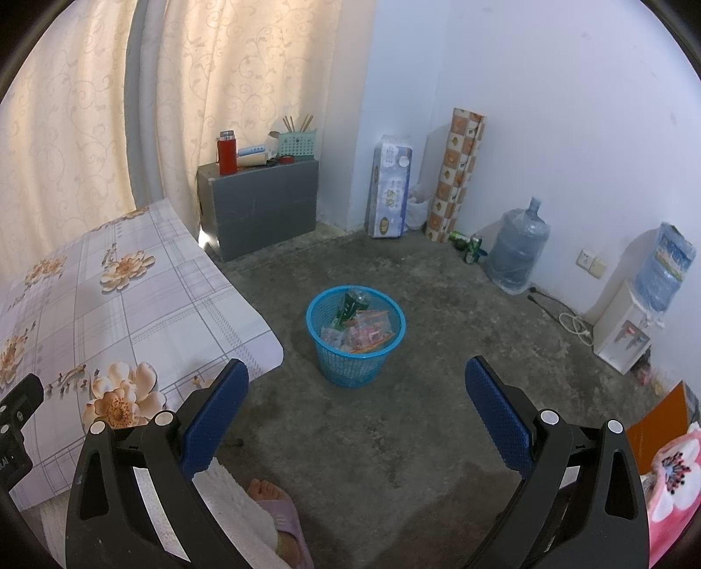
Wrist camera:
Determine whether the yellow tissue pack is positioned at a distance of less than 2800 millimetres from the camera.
no yellow tissue pack in this image
Locate the grey box with one point.
(259, 206)
